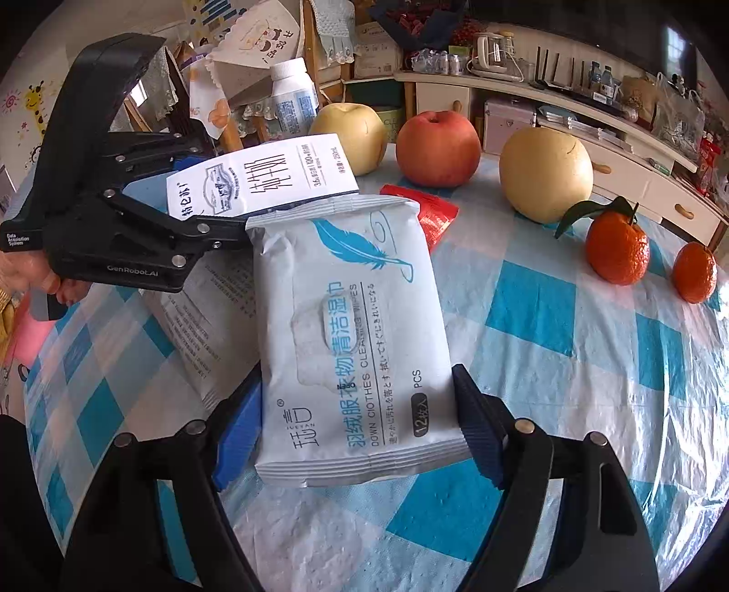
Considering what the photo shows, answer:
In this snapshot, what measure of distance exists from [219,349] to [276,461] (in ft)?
0.243

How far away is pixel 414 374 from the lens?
3.97 inches

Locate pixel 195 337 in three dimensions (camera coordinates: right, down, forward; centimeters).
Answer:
(-9.6, 2.3, 14.2)

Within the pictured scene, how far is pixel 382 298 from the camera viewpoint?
11.1 cm

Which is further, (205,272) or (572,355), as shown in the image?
(205,272)

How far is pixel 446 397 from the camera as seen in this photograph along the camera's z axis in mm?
98

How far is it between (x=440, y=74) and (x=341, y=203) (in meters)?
1.174

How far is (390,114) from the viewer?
1.165 metres

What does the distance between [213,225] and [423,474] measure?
0.523ft

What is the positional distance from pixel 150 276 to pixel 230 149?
1.379m

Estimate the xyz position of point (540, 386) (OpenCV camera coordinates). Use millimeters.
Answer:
(89, 44, 113)

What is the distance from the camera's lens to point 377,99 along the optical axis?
1143 millimetres

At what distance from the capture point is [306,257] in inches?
4.74

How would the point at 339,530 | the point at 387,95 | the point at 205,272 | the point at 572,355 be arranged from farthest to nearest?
the point at 387,95, the point at 205,272, the point at 572,355, the point at 339,530

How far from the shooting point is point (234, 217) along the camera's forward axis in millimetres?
144

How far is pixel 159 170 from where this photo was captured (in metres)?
0.146

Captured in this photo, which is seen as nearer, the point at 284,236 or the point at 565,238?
the point at 284,236

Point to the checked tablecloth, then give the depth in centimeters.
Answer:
(569, 363), 11.5 centimeters

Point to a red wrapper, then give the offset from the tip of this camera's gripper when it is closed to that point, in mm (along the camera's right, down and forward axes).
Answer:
(435, 213), offset (46, -89, 35)

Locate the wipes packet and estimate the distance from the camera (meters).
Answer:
(351,328), 0.107 meters
